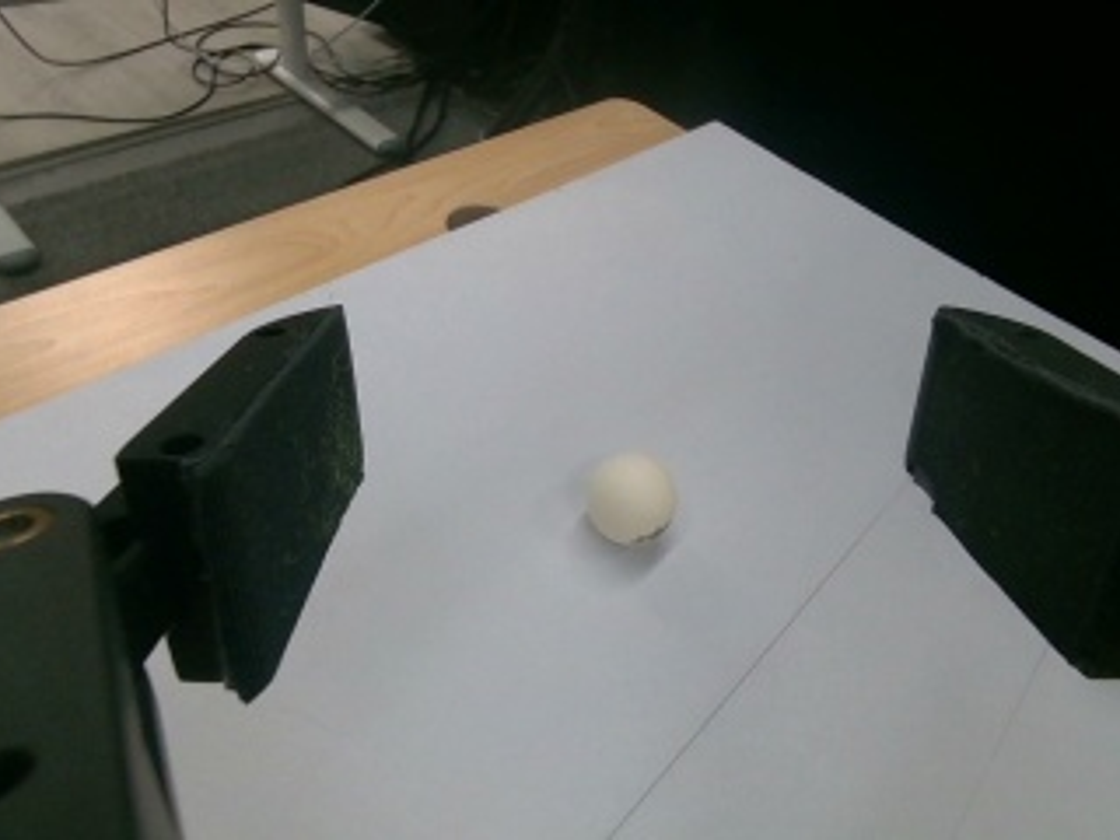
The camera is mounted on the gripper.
is the white ball at pixel (631,488) thinner than 3 inches across
(A) No
(B) Yes
Answer: B
Could you estimate how far the white ball at pixel (631,488) is from the camera?
(A) 12.6 inches
(B) 22.1 inches
Answer: A
